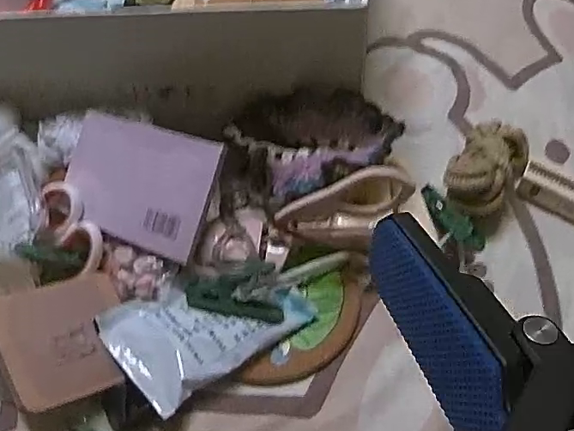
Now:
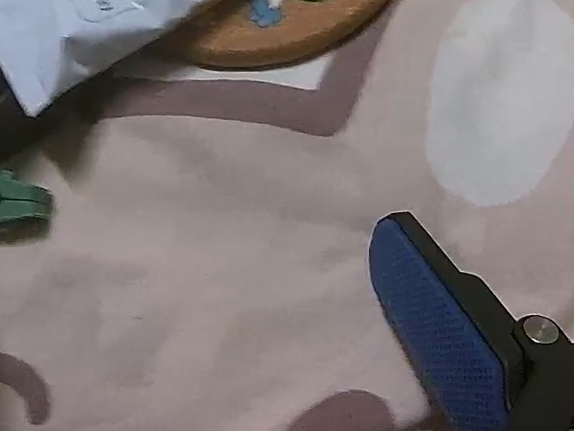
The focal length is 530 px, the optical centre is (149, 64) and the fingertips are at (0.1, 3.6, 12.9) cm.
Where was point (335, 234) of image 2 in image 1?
out of view
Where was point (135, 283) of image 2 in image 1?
out of view
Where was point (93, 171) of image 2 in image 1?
out of view
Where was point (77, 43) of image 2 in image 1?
[188, 382]
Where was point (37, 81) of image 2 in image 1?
[167, 401]
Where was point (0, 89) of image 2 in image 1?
[142, 402]
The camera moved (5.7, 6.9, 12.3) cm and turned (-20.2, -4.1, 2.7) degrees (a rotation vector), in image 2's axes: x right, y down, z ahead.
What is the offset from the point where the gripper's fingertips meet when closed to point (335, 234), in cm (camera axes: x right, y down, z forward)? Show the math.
In image 1: out of view, so can't triangulate
Depth: about 11.1 cm
Right of the camera: about 4.2 cm
Down from the camera: about 3.9 cm
Offset = (right, down, depth) - fingertips = (4.2, 3.9, 11.1) - (0.1, 3.6, 12.9) = (4.1, 0.3, -1.8) cm
Between the fingers? maybe
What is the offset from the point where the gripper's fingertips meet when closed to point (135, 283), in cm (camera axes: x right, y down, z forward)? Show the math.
In image 1: out of view, so can't triangulate
Depth: about 11.9 cm
Right of the camera: about -0.3 cm
Down from the camera: about 5.2 cm
Offset = (right, down, depth) - fingertips = (-0.3, 5.2, 11.9) - (0.1, 3.6, 12.9) = (-0.4, 1.6, -1.0) cm
Between the fingers? maybe
